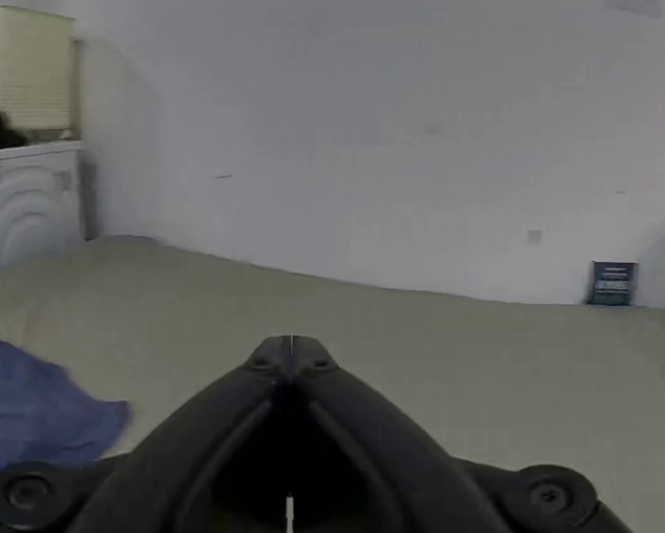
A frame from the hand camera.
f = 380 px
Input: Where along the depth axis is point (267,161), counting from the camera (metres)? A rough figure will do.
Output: 1.13
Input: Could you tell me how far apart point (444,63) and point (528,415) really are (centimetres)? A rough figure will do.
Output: 89
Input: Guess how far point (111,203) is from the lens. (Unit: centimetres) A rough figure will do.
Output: 133
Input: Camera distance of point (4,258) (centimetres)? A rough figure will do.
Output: 92
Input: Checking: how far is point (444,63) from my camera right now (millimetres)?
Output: 929
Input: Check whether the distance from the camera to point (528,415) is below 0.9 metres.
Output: Yes
